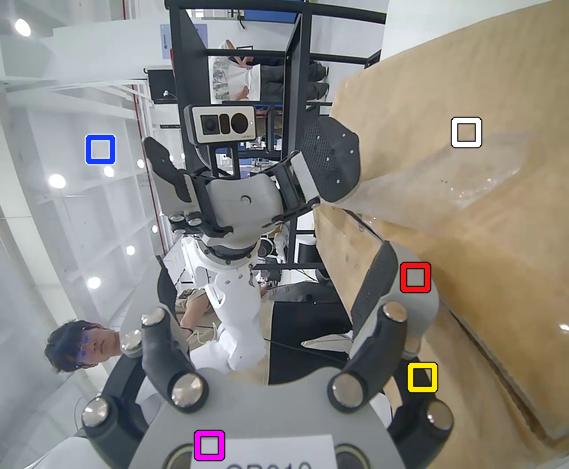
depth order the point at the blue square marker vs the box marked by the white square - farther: the point at the blue square marker
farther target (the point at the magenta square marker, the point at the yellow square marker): the point at the yellow square marker
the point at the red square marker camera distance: 3.1 inches
